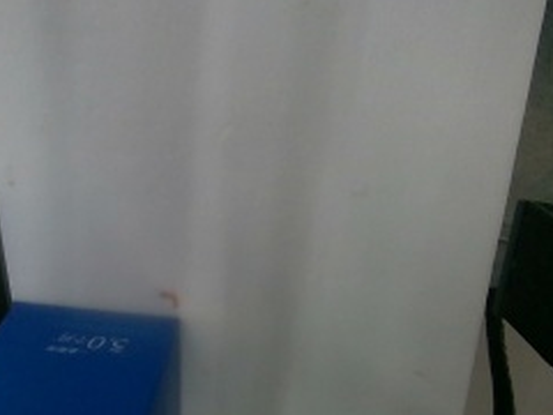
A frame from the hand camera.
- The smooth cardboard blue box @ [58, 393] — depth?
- I'd estimate 18.4 centimeters.
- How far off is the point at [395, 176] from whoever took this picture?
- I'd estimate 22.5 centimeters.
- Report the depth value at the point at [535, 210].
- The depth is 8.9 centimeters.
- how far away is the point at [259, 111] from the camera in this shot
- Depth: 21.5 centimeters.
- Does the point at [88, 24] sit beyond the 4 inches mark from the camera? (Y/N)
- Y.
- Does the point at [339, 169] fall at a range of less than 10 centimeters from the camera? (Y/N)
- N.
